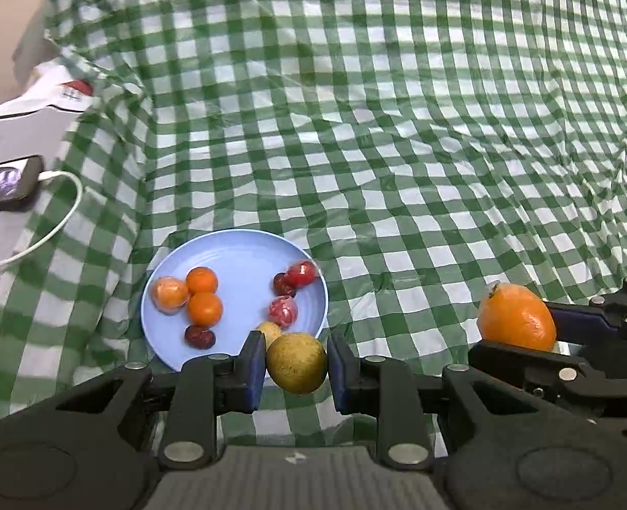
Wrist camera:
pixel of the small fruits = x=202, y=303
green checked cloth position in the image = x=412, y=111
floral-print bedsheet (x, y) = floral-print bedsheet not found
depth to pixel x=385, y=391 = 0.09 m
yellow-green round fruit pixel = x=296, y=363
